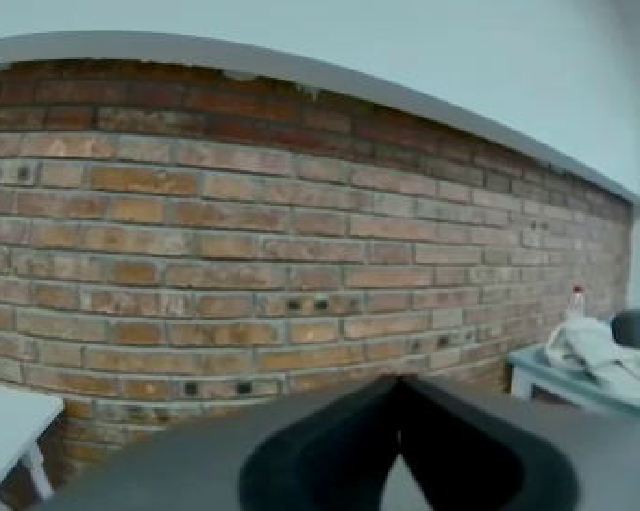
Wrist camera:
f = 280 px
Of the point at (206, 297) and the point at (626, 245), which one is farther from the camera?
the point at (626, 245)
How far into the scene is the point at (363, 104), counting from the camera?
It's 604 mm away.
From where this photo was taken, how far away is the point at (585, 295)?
About 882 mm.
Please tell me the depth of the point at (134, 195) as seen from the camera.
The depth is 516 mm.
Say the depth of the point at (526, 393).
The camera is 702 mm from the point at (526, 393).
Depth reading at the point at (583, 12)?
620 mm or so.
